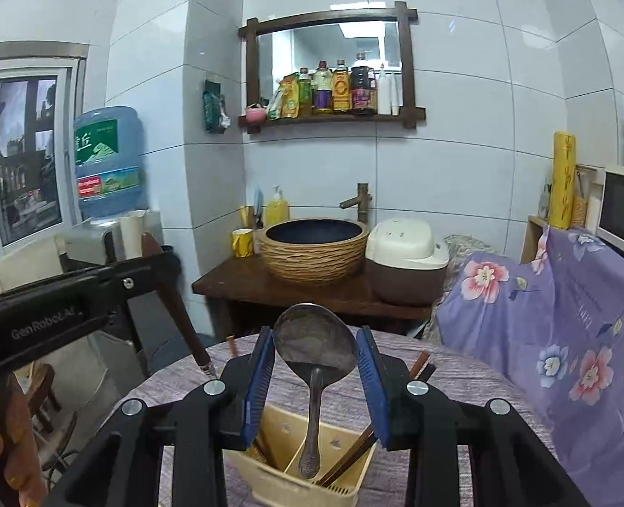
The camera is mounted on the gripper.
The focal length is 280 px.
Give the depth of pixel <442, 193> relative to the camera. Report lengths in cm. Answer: Around 104.6 cm.
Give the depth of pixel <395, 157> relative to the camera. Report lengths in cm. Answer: Around 105.4 cm.
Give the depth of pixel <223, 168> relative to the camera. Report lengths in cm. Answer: Around 108.2 cm.
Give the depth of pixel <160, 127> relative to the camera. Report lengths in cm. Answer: Around 83.6 cm.
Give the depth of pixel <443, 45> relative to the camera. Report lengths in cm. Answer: Around 82.7 cm.
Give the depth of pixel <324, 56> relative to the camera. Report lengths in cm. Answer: Around 98.8 cm.
